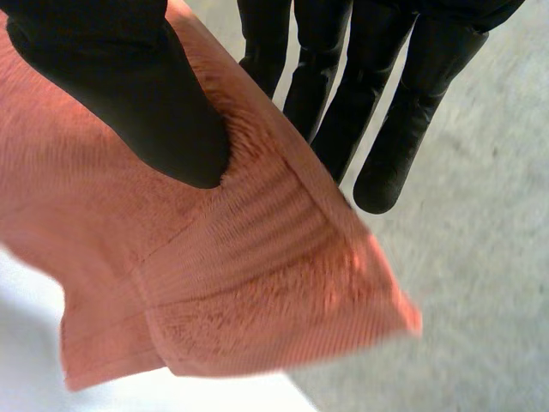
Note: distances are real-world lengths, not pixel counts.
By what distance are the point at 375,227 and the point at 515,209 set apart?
23.3 centimetres

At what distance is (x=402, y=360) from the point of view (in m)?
0.637

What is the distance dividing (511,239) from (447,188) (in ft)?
0.435

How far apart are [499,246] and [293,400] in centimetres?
47.2

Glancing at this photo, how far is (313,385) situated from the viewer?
0.693 metres

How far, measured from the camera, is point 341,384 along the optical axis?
2.217 feet

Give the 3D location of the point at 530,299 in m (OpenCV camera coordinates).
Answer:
(0.436, 0.161, 0.563)

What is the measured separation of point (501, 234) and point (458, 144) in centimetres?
17.1

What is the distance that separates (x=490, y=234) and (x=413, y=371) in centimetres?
29.0

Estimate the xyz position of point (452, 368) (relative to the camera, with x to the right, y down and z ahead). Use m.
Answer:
(0.329, 0.301, 0.608)

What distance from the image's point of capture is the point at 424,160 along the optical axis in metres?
0.615

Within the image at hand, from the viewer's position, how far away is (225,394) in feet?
1.770

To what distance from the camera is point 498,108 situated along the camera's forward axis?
57.2 cm

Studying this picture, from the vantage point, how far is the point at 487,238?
58.4 cm

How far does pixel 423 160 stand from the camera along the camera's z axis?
615mm

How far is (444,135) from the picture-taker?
60.2 centimetres

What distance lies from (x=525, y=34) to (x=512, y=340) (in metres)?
0.515

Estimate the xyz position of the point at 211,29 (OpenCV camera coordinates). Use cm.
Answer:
(-13.7, -39.7, 76.9)
